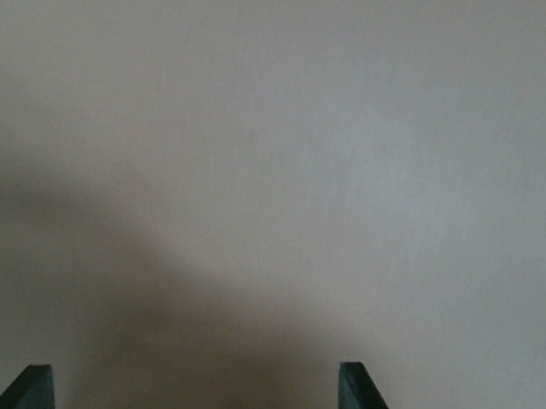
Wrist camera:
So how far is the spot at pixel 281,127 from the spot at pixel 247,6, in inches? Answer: I get 3 in.
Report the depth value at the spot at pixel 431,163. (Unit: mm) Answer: It's roughly 349 mm from the lens.
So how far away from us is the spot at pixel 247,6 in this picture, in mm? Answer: Maybe 314 mm.
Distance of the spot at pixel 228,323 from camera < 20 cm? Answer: no
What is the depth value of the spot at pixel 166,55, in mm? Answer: I'd estimate 311 mm.
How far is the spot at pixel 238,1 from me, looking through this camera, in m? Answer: Depth: 0.31 m.
